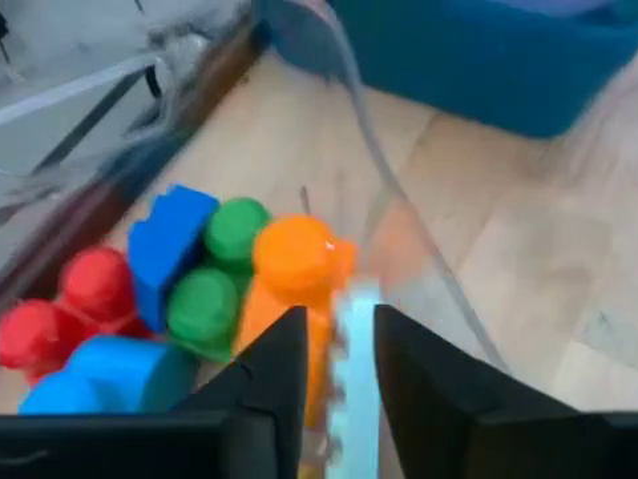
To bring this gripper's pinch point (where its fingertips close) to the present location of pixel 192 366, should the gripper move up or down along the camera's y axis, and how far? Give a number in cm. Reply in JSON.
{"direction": "down", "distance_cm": 3.0}

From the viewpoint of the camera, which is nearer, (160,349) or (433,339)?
(433,339)

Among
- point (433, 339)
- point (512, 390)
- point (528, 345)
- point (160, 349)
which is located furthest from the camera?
point (528, 345)

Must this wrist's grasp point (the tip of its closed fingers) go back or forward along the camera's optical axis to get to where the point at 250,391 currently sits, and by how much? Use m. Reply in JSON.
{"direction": "back", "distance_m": 0.047}

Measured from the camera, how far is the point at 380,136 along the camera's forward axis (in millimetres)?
226

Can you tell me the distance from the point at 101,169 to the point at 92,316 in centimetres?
8.4

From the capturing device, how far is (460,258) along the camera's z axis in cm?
19.1

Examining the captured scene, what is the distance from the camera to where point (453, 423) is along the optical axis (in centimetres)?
6.3

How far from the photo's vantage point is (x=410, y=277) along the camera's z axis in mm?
189

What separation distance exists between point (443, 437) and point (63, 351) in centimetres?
15.0

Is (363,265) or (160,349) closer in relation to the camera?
(160,349)

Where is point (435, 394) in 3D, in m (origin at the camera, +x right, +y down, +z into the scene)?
(0.018, 0.024, 0.068)

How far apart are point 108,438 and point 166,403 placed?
12.7 centimetres

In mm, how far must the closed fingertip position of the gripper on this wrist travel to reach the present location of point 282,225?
38

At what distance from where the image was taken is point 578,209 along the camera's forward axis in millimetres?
195

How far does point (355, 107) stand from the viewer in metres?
0.24

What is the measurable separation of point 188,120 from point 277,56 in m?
0.07

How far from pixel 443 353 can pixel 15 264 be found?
20.2cm

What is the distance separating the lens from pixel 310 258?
0.419ft

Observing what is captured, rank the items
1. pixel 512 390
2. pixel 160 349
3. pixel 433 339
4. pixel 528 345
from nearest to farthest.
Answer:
pixel 512 390 < pixel 433 339 < pixel 160 349 < pixel 528 345

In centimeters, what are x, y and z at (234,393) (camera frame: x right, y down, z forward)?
(-1.2, 2.3, 6.2)

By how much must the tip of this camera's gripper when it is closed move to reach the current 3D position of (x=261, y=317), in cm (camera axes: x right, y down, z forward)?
(-2.2, 0.3, 2.1)

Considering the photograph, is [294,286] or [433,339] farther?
[294,286]

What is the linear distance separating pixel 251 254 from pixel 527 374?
11.4 cm

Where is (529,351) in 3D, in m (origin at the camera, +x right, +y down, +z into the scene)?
(0.081, 0.044, 0.170)

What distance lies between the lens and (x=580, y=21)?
6.31 inches

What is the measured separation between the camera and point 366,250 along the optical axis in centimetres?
19.8
